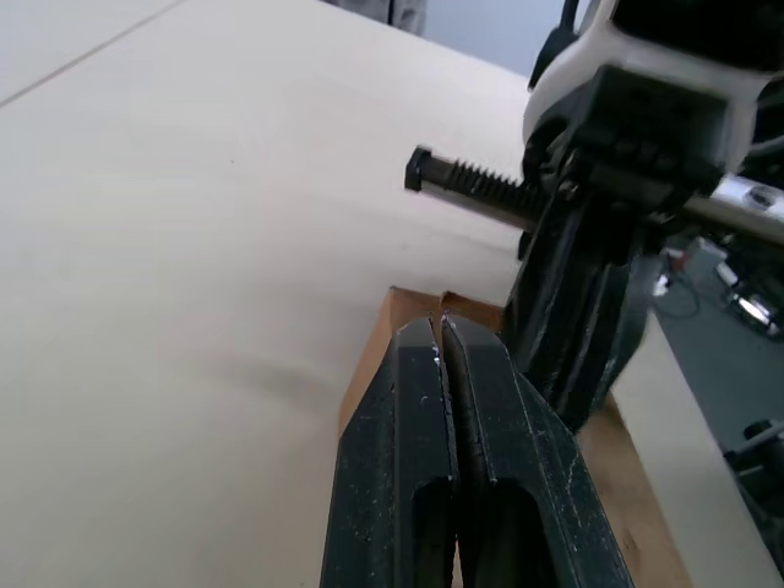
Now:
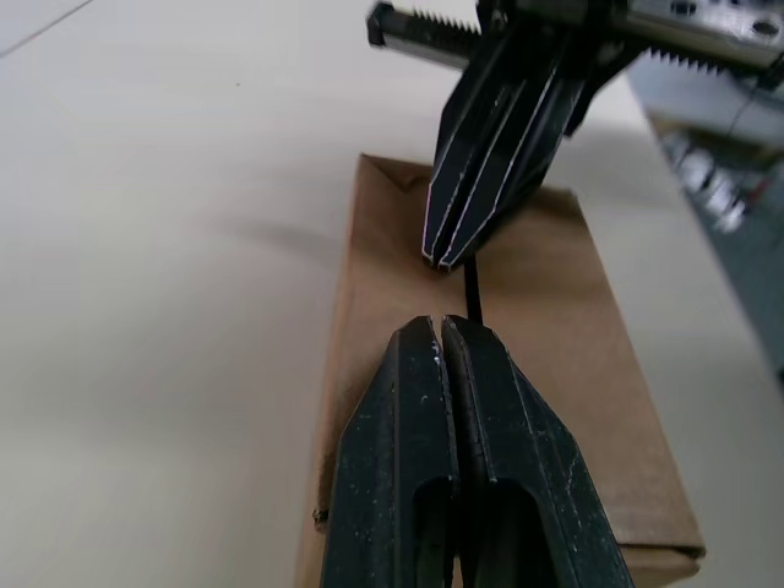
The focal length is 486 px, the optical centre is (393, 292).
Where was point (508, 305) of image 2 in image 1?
hidden
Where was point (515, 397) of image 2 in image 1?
on the gripper
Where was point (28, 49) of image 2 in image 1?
[23, 119]
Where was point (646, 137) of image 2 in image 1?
hidden
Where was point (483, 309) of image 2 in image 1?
hidden
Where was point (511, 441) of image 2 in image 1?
on the gripper
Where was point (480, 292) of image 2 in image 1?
hidden
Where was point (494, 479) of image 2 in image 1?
on the gripper
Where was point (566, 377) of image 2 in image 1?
hidden
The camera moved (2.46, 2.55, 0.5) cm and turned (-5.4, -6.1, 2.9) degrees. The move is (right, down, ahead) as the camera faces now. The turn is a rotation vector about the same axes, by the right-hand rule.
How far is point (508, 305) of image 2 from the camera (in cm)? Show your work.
In image 1: hidden, so can't triangulate
Depth by eye ≈ 11.1 cm
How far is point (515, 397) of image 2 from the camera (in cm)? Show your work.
In image 1: it moves with the camera, so can't triangulate
Depth by eye ≈ 6.8 cm
